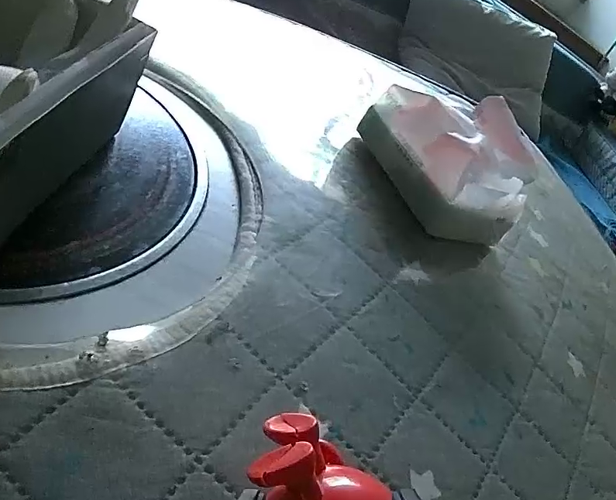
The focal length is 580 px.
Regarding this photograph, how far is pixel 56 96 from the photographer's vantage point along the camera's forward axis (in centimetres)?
19.5

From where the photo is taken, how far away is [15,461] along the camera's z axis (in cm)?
16.1

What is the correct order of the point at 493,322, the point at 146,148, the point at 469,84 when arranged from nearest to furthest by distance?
the point at 146,148
the point at 493,322
the point at 469,84

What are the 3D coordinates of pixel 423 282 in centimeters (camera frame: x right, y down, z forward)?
(7.0, 1.9, 34.7)

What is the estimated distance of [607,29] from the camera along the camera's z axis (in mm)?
2423

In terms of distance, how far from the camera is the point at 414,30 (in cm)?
187.1

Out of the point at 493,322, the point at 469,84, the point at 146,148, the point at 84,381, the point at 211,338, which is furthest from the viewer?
the point at 469,84

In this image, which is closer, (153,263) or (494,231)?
(153,263)

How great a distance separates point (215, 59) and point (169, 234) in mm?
220

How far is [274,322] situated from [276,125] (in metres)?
0.188

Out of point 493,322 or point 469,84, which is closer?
point 493,322

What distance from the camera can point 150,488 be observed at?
177 mm

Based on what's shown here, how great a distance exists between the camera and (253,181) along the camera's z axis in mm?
341

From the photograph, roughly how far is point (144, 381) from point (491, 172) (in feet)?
0.873

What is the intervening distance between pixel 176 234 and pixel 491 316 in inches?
8.10

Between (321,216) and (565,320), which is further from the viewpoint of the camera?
(565,320)

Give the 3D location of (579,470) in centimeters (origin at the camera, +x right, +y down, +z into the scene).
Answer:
(16.1, 12.4, 29.4)

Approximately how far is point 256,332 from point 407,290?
4.48 inches

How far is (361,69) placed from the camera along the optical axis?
59.6 centimetres

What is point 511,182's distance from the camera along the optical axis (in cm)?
37.7

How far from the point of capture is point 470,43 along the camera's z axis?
1852 millimetres

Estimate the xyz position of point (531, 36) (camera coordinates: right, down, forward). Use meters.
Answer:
(0.775, -0.799, 1.868)

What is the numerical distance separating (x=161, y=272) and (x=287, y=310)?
0.203 feet
